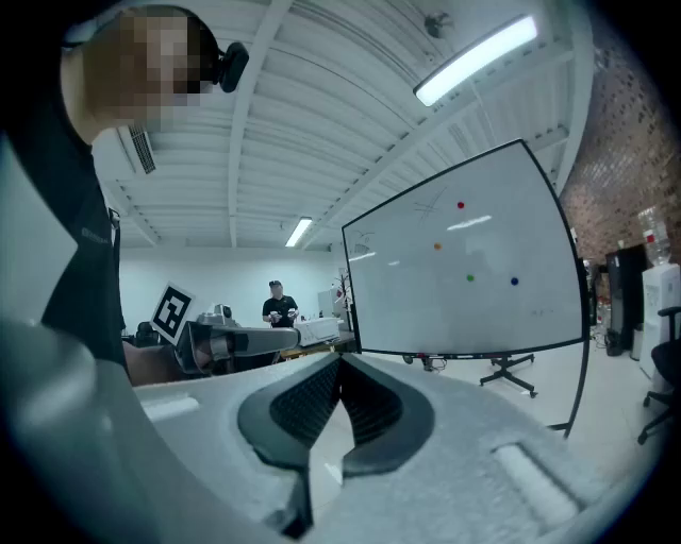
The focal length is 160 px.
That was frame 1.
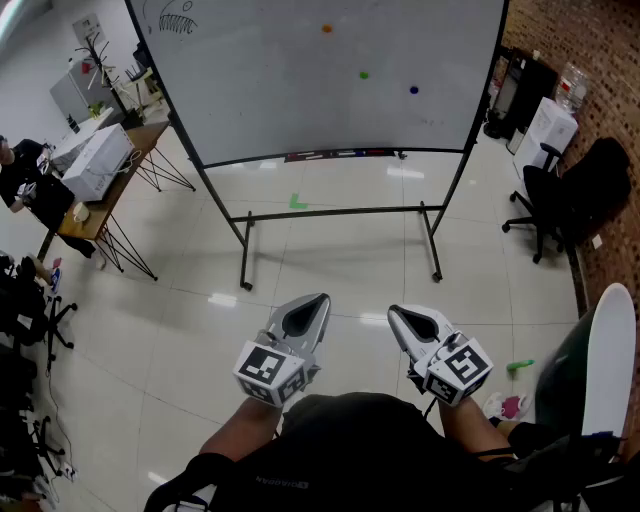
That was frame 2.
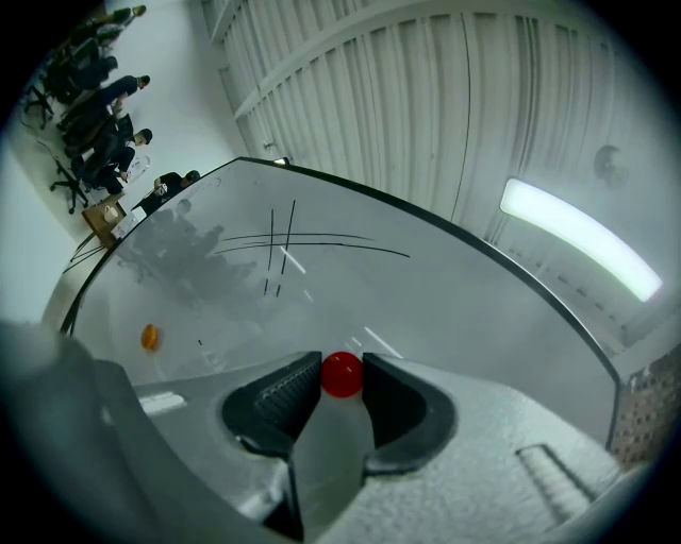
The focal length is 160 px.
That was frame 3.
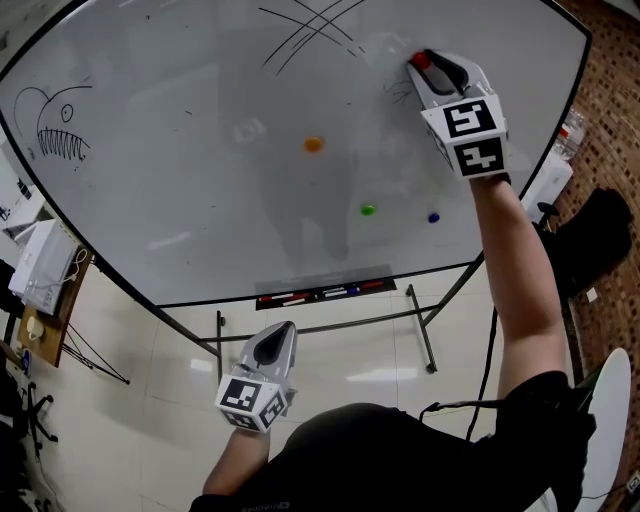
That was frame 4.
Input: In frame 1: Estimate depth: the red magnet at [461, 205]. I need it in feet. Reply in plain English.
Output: The estimated depth of the red magnet at [461, 205] from the camera is 2.0 feet.
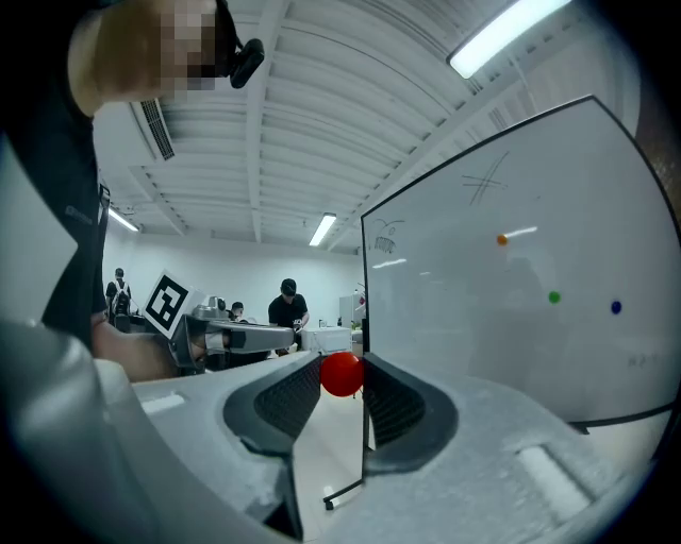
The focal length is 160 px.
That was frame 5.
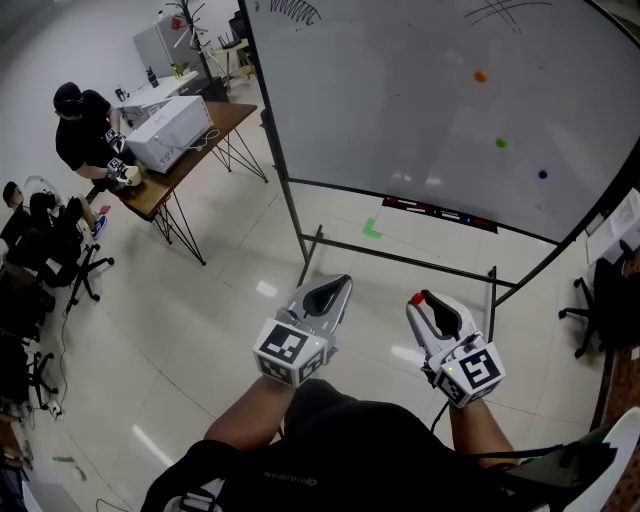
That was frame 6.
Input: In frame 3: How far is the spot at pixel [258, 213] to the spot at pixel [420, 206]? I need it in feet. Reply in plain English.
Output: The actual distance between the spot at pixel [258, 213] and the spot at pixel [420, 206] is close to 5.1 feet.
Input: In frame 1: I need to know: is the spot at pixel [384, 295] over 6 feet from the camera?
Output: no
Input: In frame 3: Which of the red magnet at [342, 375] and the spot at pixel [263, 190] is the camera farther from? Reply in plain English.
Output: Of the red magnet at [342, 375] and the spot at pixel [263, 190], the one sitting further away is the spot at pixel [263, 190].
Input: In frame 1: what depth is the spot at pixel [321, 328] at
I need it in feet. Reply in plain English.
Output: Along the camera's viewing axis, the spot at pixel [321, 328] is 5.6 feet out.
